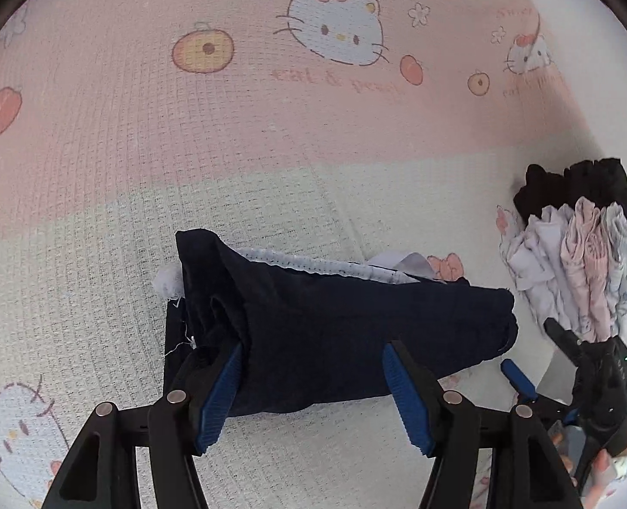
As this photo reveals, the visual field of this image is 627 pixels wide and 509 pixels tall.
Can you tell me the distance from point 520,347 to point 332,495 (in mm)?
312

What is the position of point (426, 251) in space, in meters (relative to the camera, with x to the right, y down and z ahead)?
(0.114, -0.004, 0.253)

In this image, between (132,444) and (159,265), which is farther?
(159,265)

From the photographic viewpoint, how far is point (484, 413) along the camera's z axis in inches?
2.48

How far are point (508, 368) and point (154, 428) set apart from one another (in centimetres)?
34.6

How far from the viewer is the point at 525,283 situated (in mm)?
299

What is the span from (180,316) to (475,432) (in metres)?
0.152

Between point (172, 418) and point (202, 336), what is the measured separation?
0.068 metres

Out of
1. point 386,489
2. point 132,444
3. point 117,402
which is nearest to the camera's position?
point 132,444

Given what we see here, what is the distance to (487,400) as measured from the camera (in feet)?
0.742

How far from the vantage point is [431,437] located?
0.189 ft

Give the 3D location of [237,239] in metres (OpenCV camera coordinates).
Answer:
(-0.055, -0.011, 0.188)

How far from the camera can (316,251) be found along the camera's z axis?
206mm

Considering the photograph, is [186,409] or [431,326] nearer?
[186,409]

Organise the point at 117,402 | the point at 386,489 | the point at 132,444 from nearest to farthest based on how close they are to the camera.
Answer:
the point at 132,444 < the point at 117,402 < the point at 386,489

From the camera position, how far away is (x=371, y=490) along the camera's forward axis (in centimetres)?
15.4

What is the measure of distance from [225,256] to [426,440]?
0.114 meters

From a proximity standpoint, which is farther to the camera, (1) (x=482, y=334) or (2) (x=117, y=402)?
(1) (x=482, y=334)

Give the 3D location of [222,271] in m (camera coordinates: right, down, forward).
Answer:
(-0.046, 0.008, 0.128)

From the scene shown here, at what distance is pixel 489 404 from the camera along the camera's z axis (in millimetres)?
226

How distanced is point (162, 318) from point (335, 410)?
13.8cm

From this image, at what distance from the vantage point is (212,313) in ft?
0.408

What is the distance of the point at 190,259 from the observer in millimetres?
124
